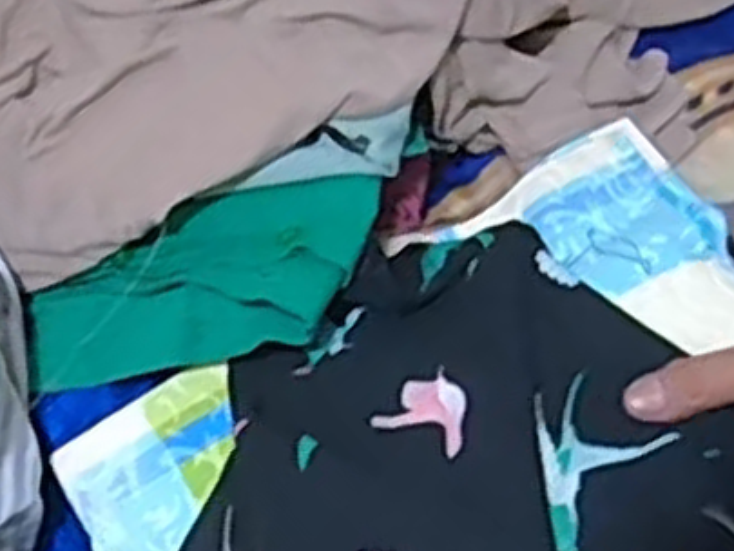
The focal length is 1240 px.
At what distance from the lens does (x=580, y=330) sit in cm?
49.6

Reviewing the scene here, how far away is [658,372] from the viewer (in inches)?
18.80

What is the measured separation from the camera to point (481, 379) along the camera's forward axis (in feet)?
1.587

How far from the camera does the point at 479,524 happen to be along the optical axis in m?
0.449

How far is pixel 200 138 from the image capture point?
0.548 meters

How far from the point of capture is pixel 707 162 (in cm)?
62.8

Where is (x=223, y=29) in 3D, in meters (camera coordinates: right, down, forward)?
(-0.062, -0.106, 0.550)

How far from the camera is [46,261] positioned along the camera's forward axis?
0.574 meters

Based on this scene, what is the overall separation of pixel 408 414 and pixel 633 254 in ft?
0.410

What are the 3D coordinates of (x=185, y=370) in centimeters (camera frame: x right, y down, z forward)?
(-8.1, 4.3, 55.9)

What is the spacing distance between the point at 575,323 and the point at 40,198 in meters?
0.244

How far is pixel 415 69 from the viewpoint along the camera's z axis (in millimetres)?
542

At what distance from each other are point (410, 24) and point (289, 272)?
4.70 inches

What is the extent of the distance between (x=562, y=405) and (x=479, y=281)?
0.066 metres

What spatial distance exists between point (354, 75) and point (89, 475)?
0.686ft

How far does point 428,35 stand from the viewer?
1.782ft

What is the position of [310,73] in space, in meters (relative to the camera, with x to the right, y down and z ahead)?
(-0.024, -0.086, 0.541)

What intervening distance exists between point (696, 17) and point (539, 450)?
0.999ft
